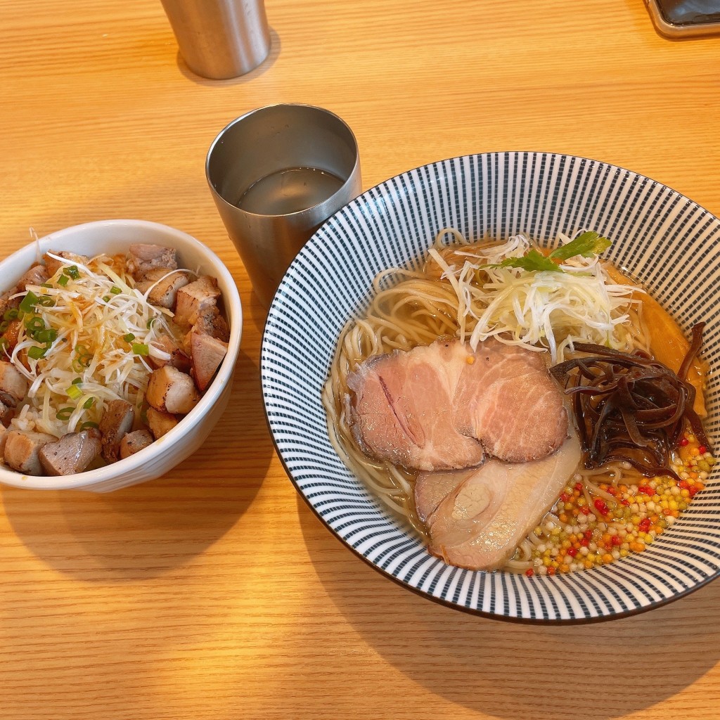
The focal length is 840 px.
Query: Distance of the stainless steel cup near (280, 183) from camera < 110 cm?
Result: Yep.
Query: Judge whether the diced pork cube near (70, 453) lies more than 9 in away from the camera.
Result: Yep.
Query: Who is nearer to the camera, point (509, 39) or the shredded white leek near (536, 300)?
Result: The nearer one is the shredded white leek near (536, 300).
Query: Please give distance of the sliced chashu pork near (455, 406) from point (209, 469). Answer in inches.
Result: 4.8 in or so.
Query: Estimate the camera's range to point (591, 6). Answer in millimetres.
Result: 567 mm from the camera.
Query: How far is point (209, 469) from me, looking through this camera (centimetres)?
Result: Looks like 40.2 cm.
